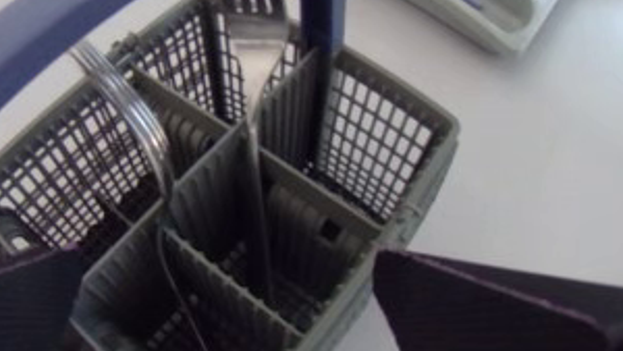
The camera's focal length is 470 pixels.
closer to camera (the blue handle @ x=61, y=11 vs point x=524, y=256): The blue handle @ x=61, y=11
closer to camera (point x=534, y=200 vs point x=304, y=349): Point x=304, y=349
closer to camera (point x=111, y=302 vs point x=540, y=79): Point x=111, y=302
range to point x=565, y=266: 29.1 centimetres
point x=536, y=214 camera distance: 30.9 centimetres
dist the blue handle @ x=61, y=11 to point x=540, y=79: 39.0 centimetres
